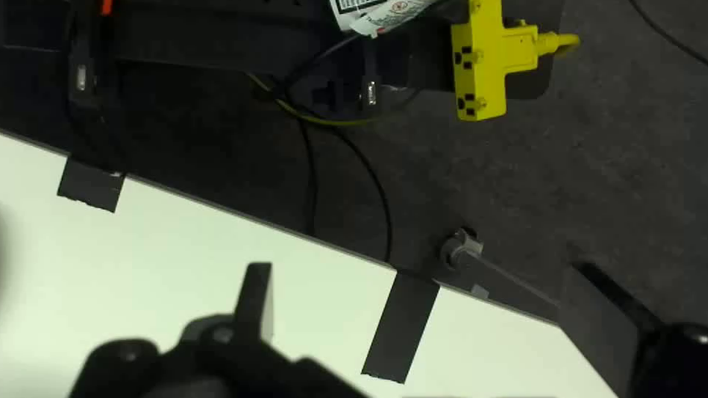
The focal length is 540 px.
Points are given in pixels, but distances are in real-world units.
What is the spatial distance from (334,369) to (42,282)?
0.951 feet

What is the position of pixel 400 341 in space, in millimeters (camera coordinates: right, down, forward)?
(47, 147, 556)

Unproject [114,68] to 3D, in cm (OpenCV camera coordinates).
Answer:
(-20.0, -10.9, 43.8)

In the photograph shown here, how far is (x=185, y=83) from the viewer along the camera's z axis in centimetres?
120.5

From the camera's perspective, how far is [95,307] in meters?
0.48

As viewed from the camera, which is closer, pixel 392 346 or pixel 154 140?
pixel 392 346

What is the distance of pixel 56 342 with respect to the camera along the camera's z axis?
0.47m

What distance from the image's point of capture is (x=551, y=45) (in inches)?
20.05

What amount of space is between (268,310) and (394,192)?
1241mm

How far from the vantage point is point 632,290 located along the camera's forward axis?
62.39 inches

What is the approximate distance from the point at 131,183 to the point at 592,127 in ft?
4.27

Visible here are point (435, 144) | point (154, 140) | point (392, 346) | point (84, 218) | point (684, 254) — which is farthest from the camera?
point (684, 254)

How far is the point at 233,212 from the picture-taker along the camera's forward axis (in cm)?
49.5

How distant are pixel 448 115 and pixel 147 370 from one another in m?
1.32

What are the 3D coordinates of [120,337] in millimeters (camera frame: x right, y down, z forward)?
(-226, 135, 503)

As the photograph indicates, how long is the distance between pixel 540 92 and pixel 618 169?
3.590 ft

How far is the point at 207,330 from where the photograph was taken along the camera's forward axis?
0.11 metres

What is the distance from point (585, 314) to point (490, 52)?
1.193 ft

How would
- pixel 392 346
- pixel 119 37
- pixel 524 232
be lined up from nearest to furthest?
pixel 119 37
pixel 392 346
pixel 524 232

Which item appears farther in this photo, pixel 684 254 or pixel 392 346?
pixel 684 254

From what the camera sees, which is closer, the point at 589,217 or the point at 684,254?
the point at 589,217

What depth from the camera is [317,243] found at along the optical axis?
0.52 m

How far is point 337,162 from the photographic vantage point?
4.349ft
